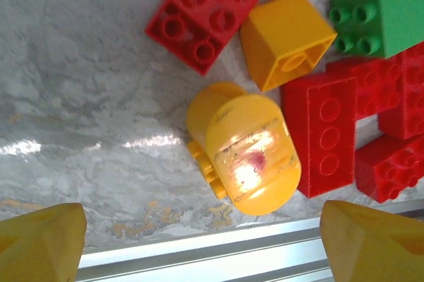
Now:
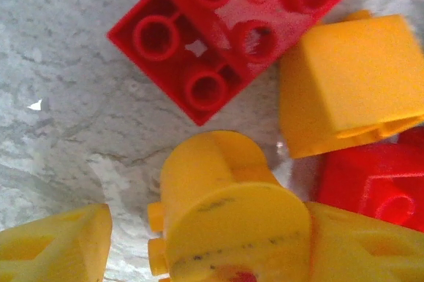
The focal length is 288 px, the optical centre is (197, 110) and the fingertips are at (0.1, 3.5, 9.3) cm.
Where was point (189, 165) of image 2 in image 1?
[203, 103]
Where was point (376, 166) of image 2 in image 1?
[310, 83]
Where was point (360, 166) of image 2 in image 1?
[302, 86]
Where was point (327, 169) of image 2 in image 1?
[285, 96]
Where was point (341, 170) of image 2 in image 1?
[292, 92]
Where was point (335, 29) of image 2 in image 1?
[266, 6]
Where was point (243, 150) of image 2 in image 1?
[231, 90]
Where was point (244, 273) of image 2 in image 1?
[255, 153]
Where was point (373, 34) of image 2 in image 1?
[288, 5]
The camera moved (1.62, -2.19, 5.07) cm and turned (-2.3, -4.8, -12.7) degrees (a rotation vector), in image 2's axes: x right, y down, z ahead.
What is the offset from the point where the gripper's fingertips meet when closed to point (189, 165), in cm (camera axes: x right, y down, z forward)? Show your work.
Match in image 1: (203, 103)
Lens distortion: small
Without the rotation = (203, 103) rotated by (2.3, 4.8, 12.7) degrees = (230, 96)
Shift in y = 96 - 165 = -69 px
Pixels from centre = 96 - 110 = -14 px
Depth = (focal length × move down - pixels from centre × move ahead) / shift = (288 × (-2.19) - (-14) × 5.07) / (-69) = (-630.72 - (-70.98)) / (-69) = -559.74 / (-69) = 8.1 cm
Right of the camera = (x - centre x) × depth / focal length = (189 - 197) × 8.1 / 288 = -0.2 cm
Down from the camera = (y - centre y) × depth / focal length = (165 - 110) × 8.1 / 288 = 1.5 cm
Offset = (right, down, depth) - fingertips = (-0.2, 1.5, 8.1) - (0.1, 3.5, 9.3) = (-0.3, -2.0, -1.2) cm
Between the fingers? no
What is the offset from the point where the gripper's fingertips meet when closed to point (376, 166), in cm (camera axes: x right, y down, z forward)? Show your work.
Match in image 1: (310, 83)
Lens distortion: small
Without the rotation = (310, 83) rotated by (2.3, 4.8, 12.7) degrees = (344, 99)
Shift in y = 99 - 166 = -67 px
Pixels from centre = 99 - 110 = -11 px
Depth = (focal length × move down - pixels from centre × move ahead) / shift = (288 × (-2.19) - (-11) × 5.07) / (-67) = (-630.72 - (-55.77)) / (-67) = -574.95 / (-67) = 8.6 cm
Right of the camera = (x - centre x) × depth / focal length = (376 - 197) × 8.6 / 288 = 5.3 cm
Down from the camera = (y - centre y) × depth / focal length = (166 - 110) × 8.6 / 288 = 1.7 cm
Offset = (right, down, depth) - fingertips = (5.3, 1.7, 8.6) - (0.1, 3.5, 9.3) = (5.2, -1.8, -0.7) cm
Between the fingers? no
